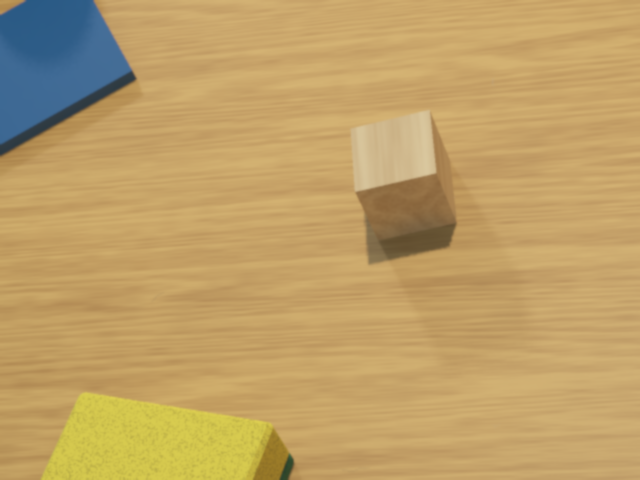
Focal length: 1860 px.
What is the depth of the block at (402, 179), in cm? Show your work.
Real size ≈ 5.0 cm
Opposite edges: (389, 119), (414, 231)
Size in pixels = √((414 − 389)² + (231 − 119)²) = 115 px
Distance from the camera = focal length × real size ÷ size in pixels = 1860 × 5.0 ÷ 115 = 80.9 cm
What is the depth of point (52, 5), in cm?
96.6
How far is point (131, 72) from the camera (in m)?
0.919
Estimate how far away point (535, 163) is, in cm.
81.5
